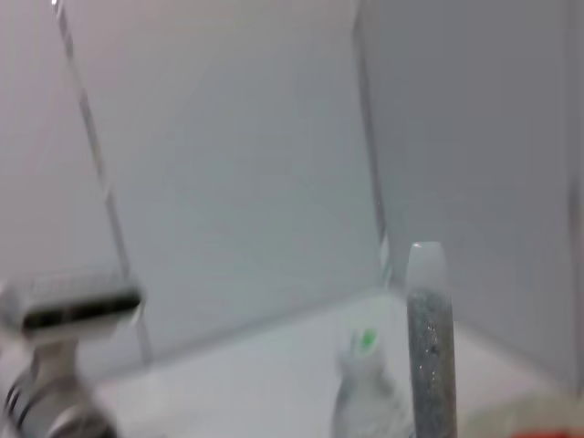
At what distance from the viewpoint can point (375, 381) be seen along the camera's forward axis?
381 mm

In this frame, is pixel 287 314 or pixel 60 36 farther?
pixel 287 314

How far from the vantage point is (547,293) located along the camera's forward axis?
58.3cm

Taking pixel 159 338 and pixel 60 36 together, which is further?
pixel 159 338

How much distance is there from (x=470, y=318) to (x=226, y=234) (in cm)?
36.9

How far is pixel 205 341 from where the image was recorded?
0.870 meters

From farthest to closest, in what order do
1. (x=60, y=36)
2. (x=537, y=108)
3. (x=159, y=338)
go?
(x=159, y=338) > (x=60, y=36) > (x=537, y=108)

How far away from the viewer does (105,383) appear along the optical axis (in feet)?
2.709

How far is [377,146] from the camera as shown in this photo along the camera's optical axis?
2.788 ft

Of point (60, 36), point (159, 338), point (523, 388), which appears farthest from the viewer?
point (159, 338)

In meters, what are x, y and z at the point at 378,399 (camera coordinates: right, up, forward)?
(0.055, -0.123, 0.382)

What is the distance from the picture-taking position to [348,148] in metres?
0.871

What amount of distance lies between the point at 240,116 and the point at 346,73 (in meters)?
0.176

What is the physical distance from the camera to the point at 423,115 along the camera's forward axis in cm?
71.3

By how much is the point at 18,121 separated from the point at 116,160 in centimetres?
12.7

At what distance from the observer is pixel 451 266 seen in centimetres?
74.4

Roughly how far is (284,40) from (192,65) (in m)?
0.138

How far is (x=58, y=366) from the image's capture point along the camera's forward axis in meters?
0.431

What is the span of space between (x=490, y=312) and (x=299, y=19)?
18.90 inches

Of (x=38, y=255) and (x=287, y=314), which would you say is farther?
(x=287, y=314)

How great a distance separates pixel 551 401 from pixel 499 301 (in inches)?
7.17

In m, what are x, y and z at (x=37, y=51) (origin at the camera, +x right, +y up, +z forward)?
(-0.330, 0.214, 0.707)

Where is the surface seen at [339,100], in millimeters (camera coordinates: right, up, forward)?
(64, 184, 849)
